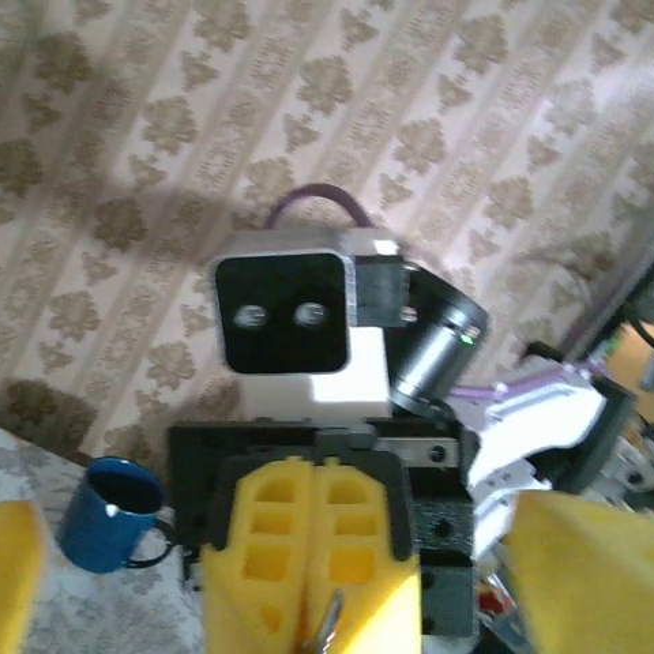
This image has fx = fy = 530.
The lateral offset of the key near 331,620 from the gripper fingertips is 1.2 cm right.
